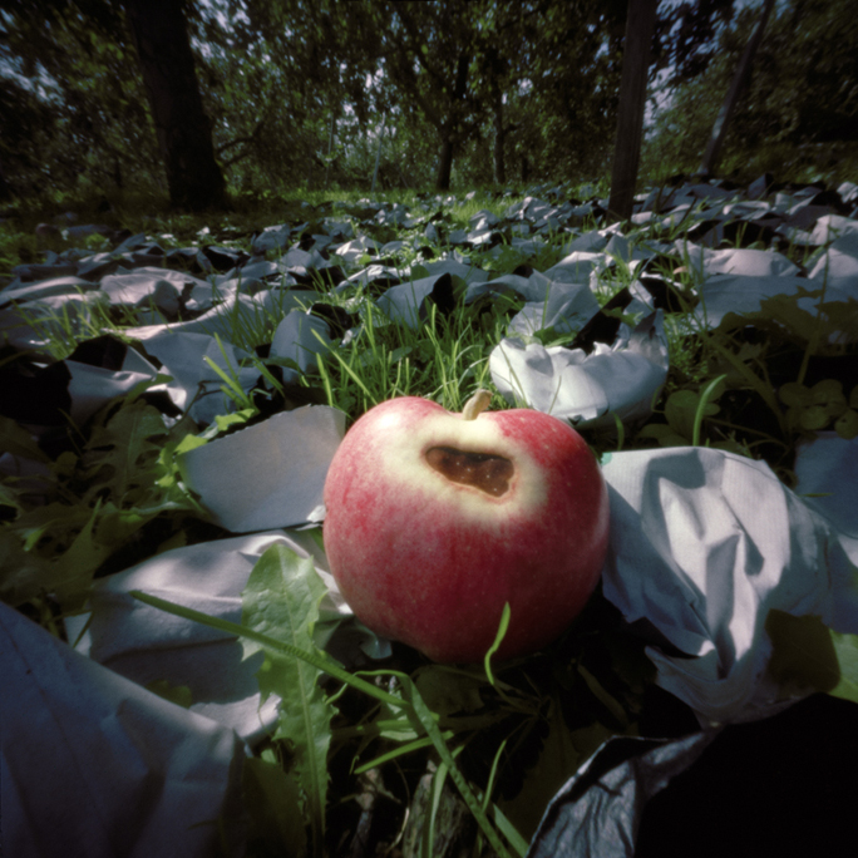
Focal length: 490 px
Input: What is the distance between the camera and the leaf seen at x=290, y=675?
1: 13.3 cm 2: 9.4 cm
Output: 1: 13.3 cm
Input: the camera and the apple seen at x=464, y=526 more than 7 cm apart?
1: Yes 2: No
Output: 1: Yes
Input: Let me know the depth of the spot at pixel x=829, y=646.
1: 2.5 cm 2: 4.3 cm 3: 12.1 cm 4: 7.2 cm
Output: 3: 12.1 cm
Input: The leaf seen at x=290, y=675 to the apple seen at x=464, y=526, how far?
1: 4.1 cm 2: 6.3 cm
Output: 2: 6.3 cm
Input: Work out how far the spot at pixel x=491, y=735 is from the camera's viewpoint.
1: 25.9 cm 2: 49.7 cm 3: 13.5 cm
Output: 3: 13.5 cm
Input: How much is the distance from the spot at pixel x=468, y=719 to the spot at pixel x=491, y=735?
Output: 0.9 cm
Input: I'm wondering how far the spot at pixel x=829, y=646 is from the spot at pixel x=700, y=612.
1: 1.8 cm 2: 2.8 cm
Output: 2: 2.8 cm
